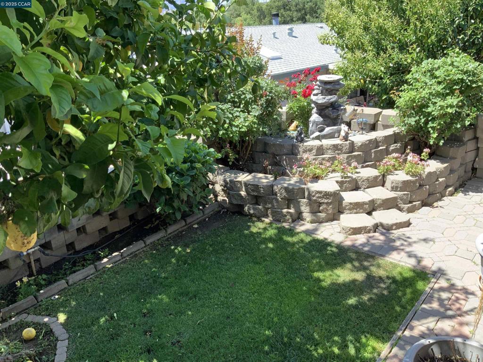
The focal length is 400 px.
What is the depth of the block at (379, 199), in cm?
520.9
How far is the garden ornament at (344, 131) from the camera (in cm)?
547.9
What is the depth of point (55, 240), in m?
4.487
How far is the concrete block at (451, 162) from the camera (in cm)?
414.5
